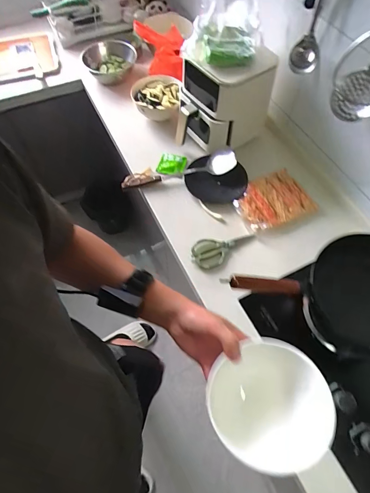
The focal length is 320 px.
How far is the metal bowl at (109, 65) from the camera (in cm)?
139.9
